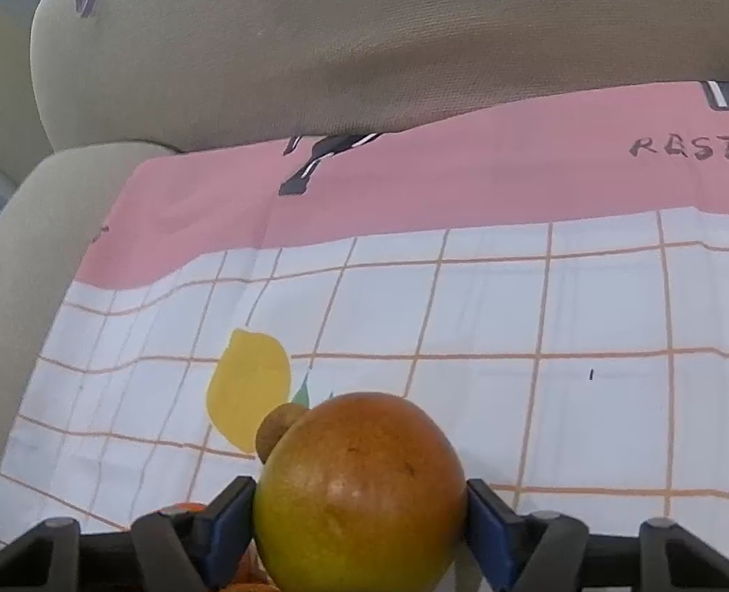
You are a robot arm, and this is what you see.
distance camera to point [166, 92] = 428 mm
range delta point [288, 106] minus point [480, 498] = 271 mm
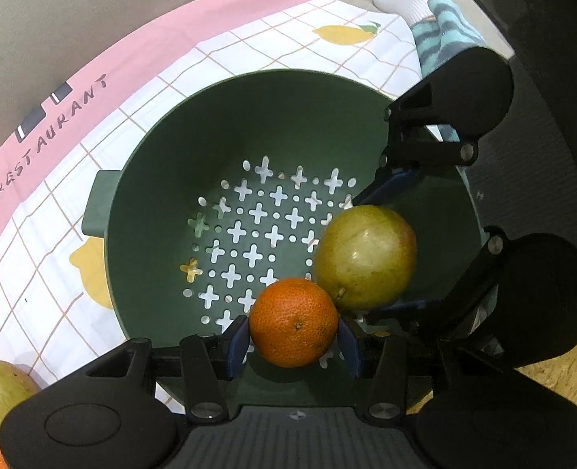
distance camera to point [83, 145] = 217 mm
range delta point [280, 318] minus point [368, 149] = -65 mm
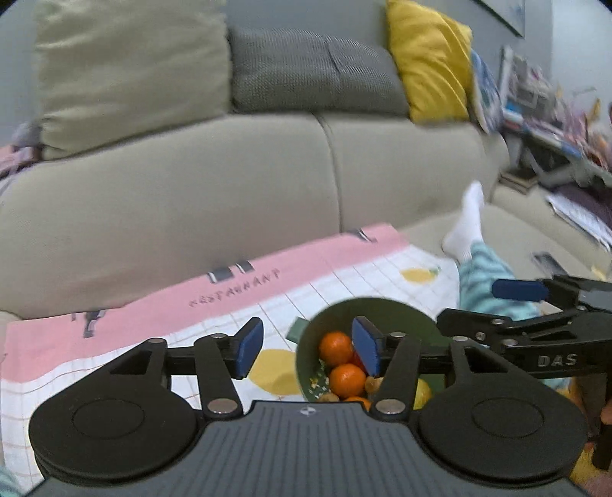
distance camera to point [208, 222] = 498 mm
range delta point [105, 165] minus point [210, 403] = 335 mm
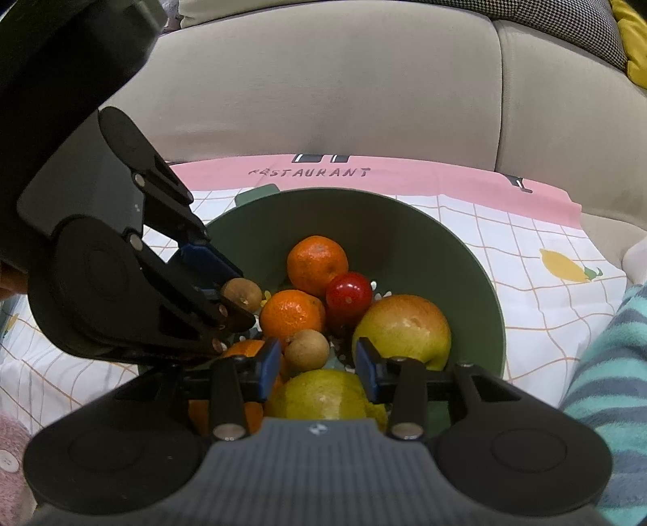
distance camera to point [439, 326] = 160 mm
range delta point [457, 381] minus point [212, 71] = -339 mm
